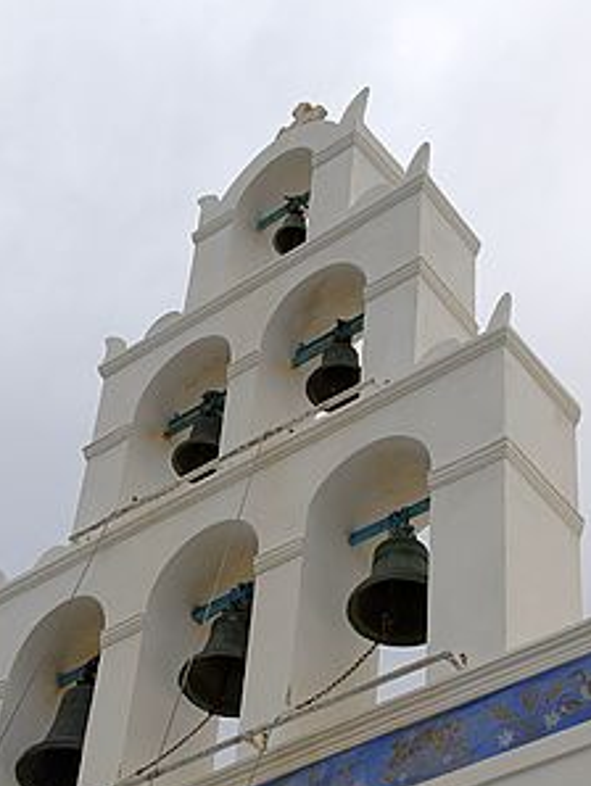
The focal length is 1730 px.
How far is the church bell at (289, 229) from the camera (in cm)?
1169.5
